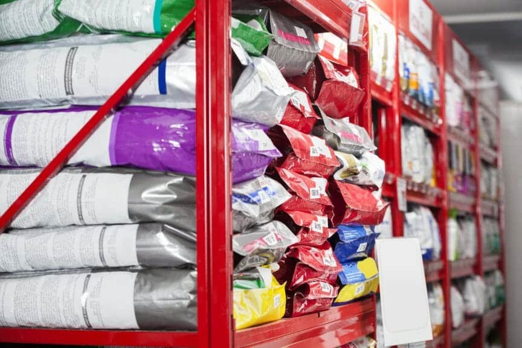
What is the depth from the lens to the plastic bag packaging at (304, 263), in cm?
275.4
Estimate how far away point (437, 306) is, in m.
5.26
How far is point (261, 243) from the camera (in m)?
2.38
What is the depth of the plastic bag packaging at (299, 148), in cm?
271.3
